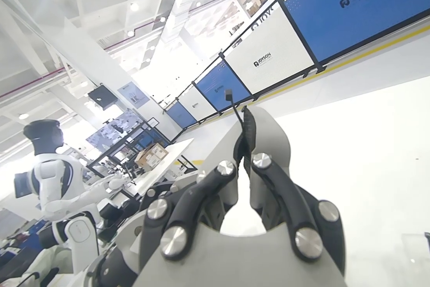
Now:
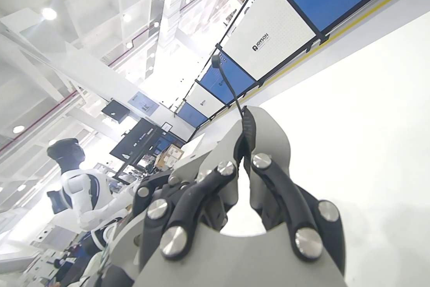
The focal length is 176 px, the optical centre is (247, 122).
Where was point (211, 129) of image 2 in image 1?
[200, 133]
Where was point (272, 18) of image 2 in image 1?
[276, 40]
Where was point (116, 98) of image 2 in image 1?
[106, 84]
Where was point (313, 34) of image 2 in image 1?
[312, 63]
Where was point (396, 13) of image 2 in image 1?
[386, 61]
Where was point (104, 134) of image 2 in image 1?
[84, 118]
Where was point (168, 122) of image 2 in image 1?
[155, 118]
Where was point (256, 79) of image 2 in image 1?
[252, 92]
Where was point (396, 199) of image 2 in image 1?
[360, 240]
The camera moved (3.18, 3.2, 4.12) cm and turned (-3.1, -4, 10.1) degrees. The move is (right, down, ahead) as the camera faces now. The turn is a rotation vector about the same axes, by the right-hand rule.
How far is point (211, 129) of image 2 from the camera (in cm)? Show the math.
Same point in image 1: (200, 133)
Lens distortion: small
Without the rotation = (200, 133) rotated by (3.1, 4, -10.1) degrees = (215, 130)
Parallax in x = 215 − 211 = 4 px, too small to triangulate
Estimated depth ≈ 386.3 cm
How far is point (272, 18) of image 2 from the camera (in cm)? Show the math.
Same point in image 1: (276, 40)
Lens distortion: small
Without the rotation = (276, 40) rotated by (3.1, 4, -10.1) degrees = (273, 22)
Parallax in y = 22 − 18 = 4 px, too small to triangulate
Estimated depth ≈ 226.5 cm
